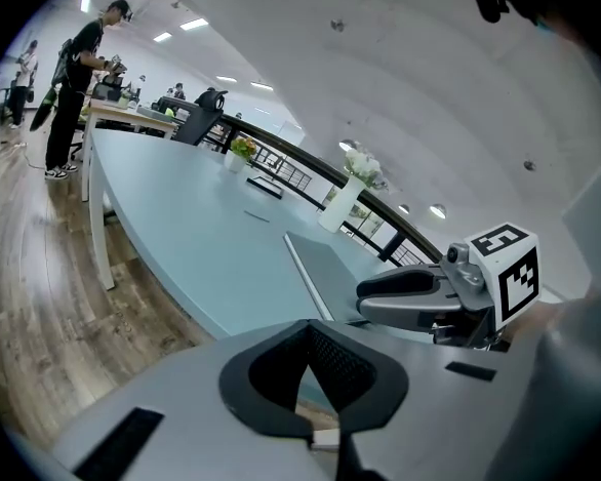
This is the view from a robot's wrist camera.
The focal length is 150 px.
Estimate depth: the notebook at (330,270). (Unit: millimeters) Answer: roughly 303 mm
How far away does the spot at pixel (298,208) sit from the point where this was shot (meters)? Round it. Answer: roughly 0.66 m
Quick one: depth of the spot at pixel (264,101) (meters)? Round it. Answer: roughly 3.47 m
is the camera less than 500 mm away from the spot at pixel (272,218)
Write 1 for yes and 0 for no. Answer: 1
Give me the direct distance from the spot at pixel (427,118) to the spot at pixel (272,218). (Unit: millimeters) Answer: roughly 3778 mm
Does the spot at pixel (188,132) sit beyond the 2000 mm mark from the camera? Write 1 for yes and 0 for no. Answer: 0
